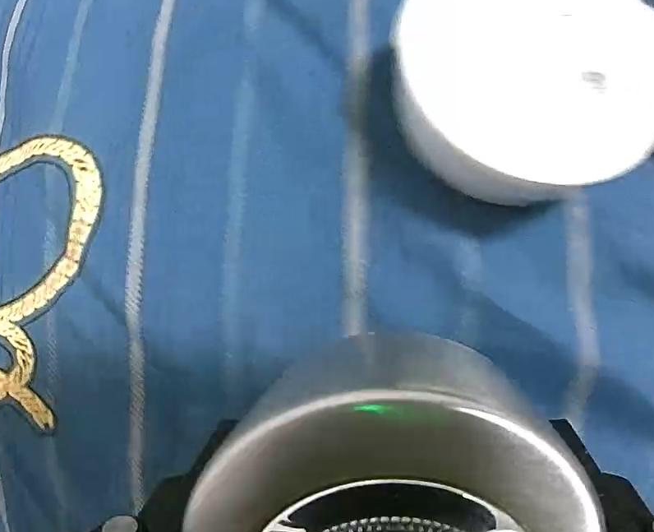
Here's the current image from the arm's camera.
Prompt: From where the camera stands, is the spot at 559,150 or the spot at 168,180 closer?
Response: The spot at 559,150.

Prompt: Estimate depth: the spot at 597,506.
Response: 6.5 centimetres.

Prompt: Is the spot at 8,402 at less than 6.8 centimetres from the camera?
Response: No.

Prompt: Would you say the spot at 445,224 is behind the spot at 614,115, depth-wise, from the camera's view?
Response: Yes.

